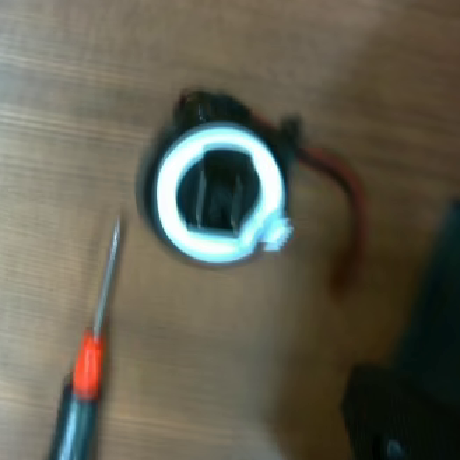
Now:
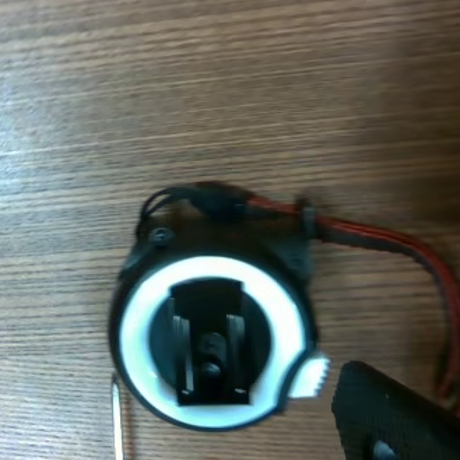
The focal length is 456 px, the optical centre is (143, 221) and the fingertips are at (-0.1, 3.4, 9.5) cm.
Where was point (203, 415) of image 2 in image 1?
[202, 244]
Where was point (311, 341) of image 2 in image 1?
[283, 209]
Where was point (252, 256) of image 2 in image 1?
[262, 141]
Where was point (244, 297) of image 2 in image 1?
[250, 167]
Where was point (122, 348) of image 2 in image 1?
[157, 186]
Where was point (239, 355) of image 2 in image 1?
[238, 205]
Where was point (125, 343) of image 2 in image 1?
[160, 182]
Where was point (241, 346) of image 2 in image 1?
[240, 199]
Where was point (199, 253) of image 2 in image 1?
[229, 129]
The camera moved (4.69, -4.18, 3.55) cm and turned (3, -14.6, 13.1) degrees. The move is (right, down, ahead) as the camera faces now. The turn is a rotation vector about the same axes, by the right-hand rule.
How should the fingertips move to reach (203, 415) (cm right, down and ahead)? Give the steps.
Same point in image 1: (202, 244)
Lens distortion: small
Without the rotation = (202, 244) rotated by (-3, 14.6, -13.1) degrees = (333, 241)
Parallax in y = 241 - 415 = -174 px
Pixels from centre = 241 - 221 = 20 px
Depth = (focal length * move down - pixels from centre * move ahead) / parallax = (456 * (-4.18) - 20 * 3.55) / (-174) = (-1906.08 - 71) / (-174) = -1977.08 / (-174) = 11.4 cm
Right of the camera = (x - centre x) * depth / focal length = (203 - 143) * 11.4 / 456 = 1.5 cm
Down from the camera = (y - centre y) * depth / focal length = (415 - 221) * 11.4 / 456 = 4.8 cm
From the fingertips = (right, down, depth) - fingertips = (1.5, 4.8, 11.4) - (-0.1, 3.4, 9.5) = (1.6, 1.4, 1.9) cm
Is that point where the fingertips would close? no
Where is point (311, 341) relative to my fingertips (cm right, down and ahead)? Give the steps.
Same point in image 1: (283, 209)
Lens distortion: small
Without the rotation = (283, 209) rotated by (-3, 14.6, -13.1) degrees = (418, 183)
Parallax in y = 183 - 341 = -158 px
Pixels from centre = 183 - 221 = -38 px
Depth = (focal length * move down - pixels from centre * move ahead) / parallax = (456 * (-4.18) - (-38) * 3.55) / (-158) = (-1906.08 - (-134.9)) / (-158) = -1771.18 / (-158) = 11.2 cm
Right of the camera = (x - centre x) * depth / focal length = (311 - 143) * 11.2 / 456 = 4.1 cm
Down from the camera = (y - centre y) * depth / focal length = (341 - 221) * 11.2 / 456 = 2.9 cm
From the fingertips = (right, down, depth) - fingertips = (4.1, 2.9, 11.2) - (-0.1, 3.4, 9.5) = (4.2, -0.5, 1.7) cm
Is that point where the fingertips would close? no
